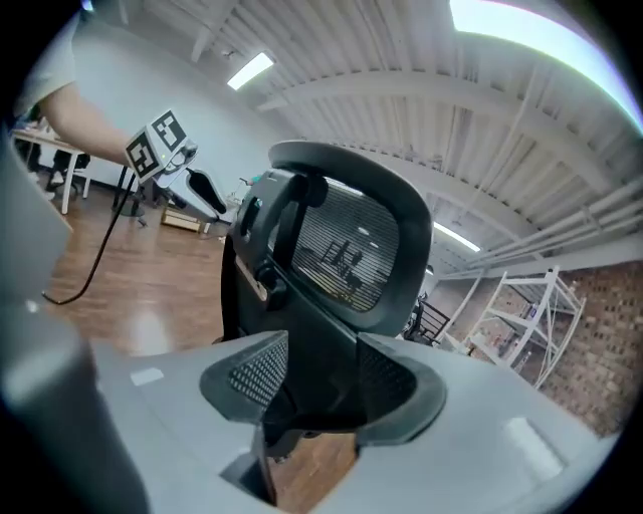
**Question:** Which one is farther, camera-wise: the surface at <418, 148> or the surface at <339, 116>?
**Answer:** The surface at <339, 116>

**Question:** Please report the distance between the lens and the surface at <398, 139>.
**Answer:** Approx. 1.94 metres

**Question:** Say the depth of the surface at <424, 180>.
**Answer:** Approx. 2.12 metres

